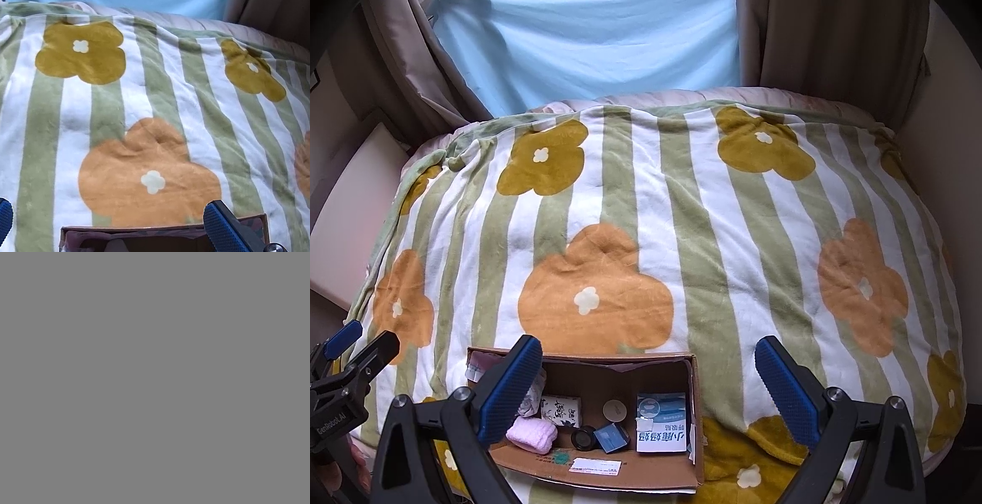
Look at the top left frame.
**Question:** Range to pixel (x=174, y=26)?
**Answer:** It's roughly 31 inches from the lens.

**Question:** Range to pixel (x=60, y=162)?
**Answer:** It's roughly 16 inches from the lens.

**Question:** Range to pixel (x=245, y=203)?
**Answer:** It's roughly 20 inches from the lens.

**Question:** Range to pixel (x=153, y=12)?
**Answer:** It's roughly 32 inches from the lens.

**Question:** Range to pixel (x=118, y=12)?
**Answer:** It's roughly 29 inches from the lens.

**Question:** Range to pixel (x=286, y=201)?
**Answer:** It's roughly 21 inches from the lens.

